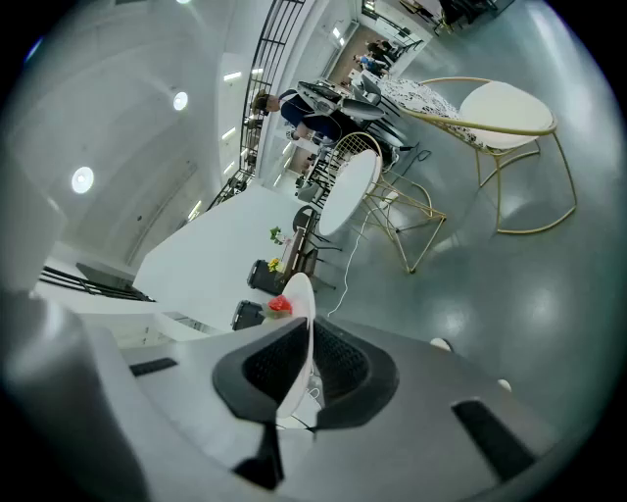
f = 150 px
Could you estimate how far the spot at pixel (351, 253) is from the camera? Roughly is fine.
It's roughly 1.7 meters from the lens.
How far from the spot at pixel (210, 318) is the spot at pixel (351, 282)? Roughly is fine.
Roughly 2.7 meters in a straight line.
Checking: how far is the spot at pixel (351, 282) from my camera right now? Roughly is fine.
The depth is 1.5 meters.
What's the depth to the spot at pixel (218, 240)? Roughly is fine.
The camera is 2.8 meters from the spot at pixel (218, 240).
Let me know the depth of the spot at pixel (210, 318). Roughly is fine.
Approximately 2.4 meters.
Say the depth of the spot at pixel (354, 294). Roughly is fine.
Roughly 1.3 meters from the viewpoint.
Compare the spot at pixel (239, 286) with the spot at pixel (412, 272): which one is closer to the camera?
The spot at pixel (412, 272) is in front.
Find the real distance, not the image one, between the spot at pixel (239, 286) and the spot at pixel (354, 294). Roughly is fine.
Roughly 2.2 meters.
